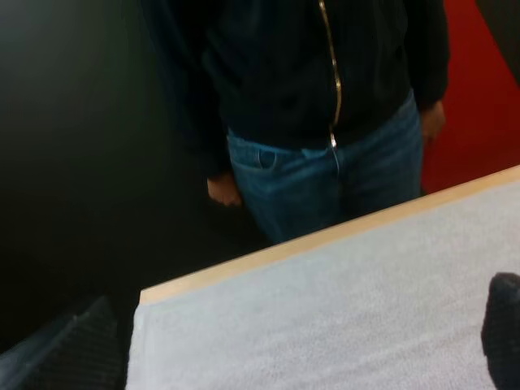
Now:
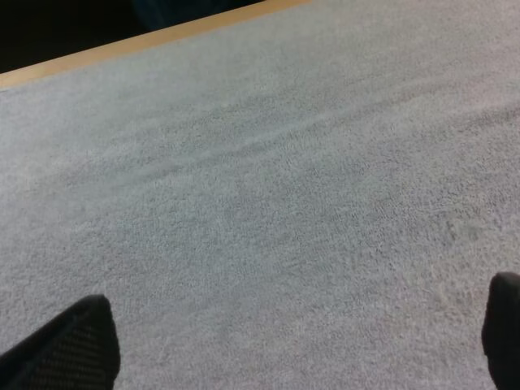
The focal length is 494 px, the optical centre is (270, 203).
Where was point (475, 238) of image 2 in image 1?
out of view
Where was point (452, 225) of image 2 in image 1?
out of view
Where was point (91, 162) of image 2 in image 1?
[235, 375]
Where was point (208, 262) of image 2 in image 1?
out of view
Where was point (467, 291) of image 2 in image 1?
out of view
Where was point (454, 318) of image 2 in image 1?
out of view
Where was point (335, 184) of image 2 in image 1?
out of view
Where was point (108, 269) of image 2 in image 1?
out of view
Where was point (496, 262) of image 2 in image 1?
out of view
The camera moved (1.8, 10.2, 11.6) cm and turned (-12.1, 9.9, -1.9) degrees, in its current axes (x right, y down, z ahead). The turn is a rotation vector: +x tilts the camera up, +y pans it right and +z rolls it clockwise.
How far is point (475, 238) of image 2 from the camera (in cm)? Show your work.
Same point in image 1: out of view, so can't triangulate
Depth ≈ 33.3 cm
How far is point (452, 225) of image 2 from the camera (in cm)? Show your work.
Same point in image 1: out of view, so can't triangulate
Depth ≈ 34.2 cm
